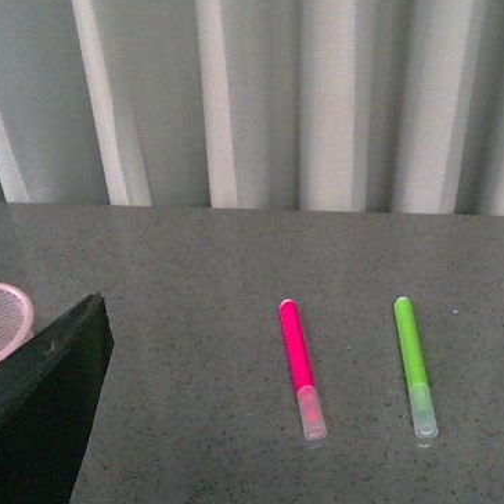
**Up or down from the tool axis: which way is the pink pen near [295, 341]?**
down

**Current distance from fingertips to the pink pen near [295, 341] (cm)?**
36.3

